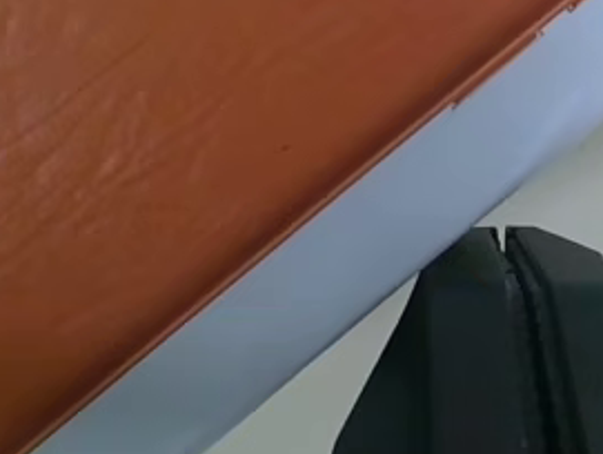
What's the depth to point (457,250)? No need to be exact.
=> 8 centimeters
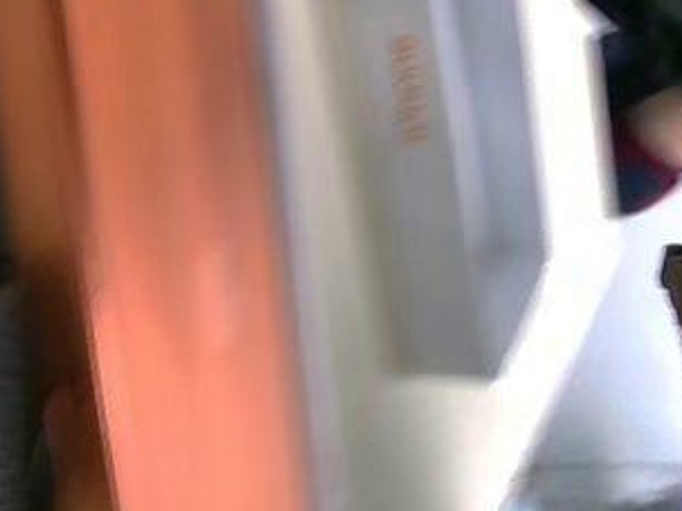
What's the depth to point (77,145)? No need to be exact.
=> 9 centimeters
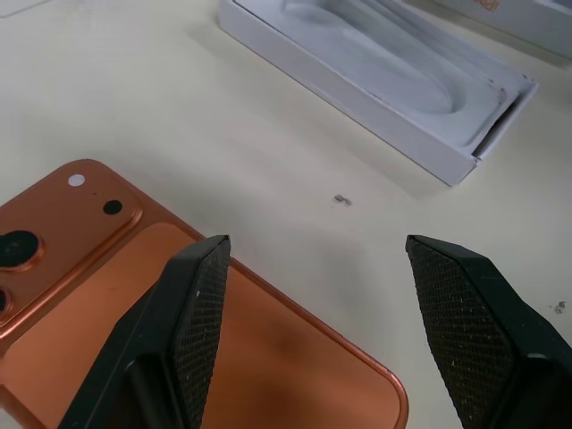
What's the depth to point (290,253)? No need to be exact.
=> 15 centimeters
